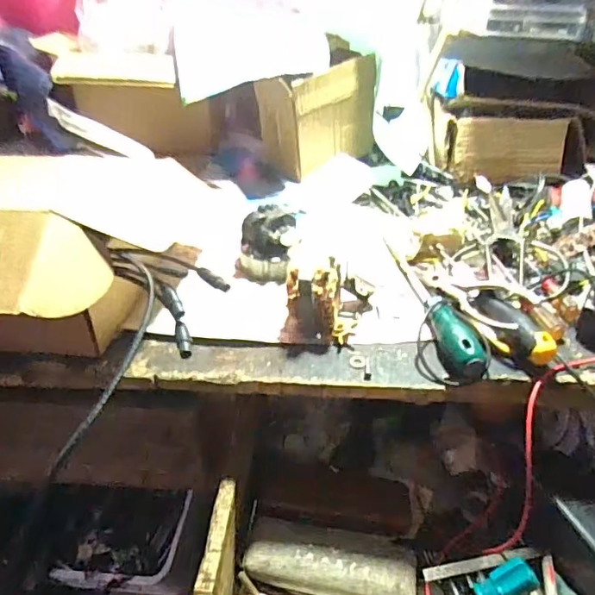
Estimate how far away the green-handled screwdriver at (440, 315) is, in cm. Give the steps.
Edge pixels: (385, 239), (447, 382)
Real size parallel to the image plane ~ 15.6 cm
Apparent size = sqrt((447 - 385)**2 + (382 - 239)**2) = 156 px
Focal length ~ 520 px
Depth = focal length * real size / apparent size = 520 * 15.6 / 156 = 52.0 cm
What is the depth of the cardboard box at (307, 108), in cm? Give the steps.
Edge pixels: (328, 36), (328, 161)
Real size parallel to the image plane ~ 17.7 cm
Apparent size = 161 - 36 = 125 px
Depth = focal length * real size / apparent size = 520 * 17.7 / 125 = 73.6 cm
